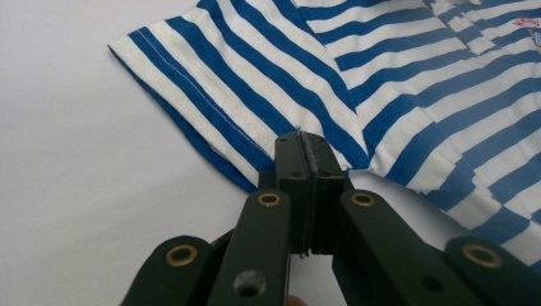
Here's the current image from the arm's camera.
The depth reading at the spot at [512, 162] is 5.4 inches.
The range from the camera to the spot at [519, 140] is 5.7 inches.
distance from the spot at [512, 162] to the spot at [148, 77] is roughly 7.0 inches
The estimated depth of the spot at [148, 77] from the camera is 4.6 inches.
